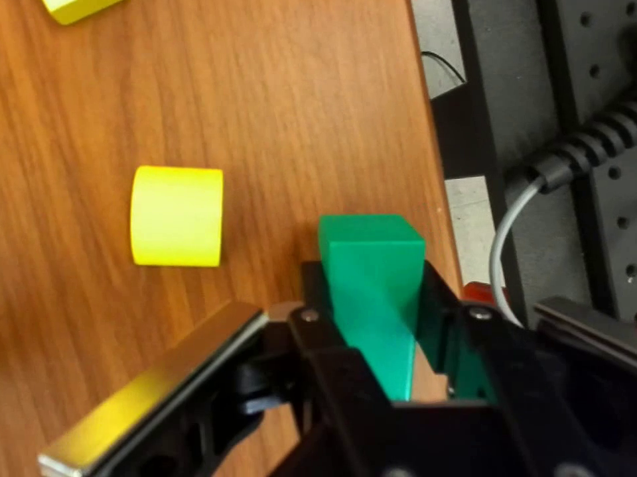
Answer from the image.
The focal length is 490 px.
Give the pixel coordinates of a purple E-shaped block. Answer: I can't tell, because I don't see any purple E-shaped block.
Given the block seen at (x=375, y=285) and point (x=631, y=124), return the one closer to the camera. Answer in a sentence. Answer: Pretty sure it's the block seen at (x=375, y=285).
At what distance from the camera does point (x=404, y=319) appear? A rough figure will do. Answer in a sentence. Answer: Its depth is about 0.16 meters.
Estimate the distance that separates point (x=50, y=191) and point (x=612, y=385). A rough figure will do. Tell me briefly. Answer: Somewhere around 0.19 meters.
